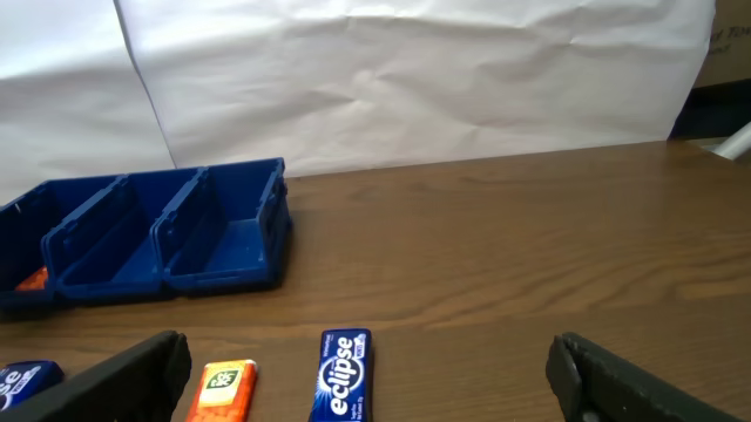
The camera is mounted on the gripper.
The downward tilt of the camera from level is 29°.
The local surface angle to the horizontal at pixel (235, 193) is 88°.
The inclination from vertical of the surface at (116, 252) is 2°.
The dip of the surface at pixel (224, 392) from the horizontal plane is 2°.
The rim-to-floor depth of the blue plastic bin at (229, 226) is 79 mm.
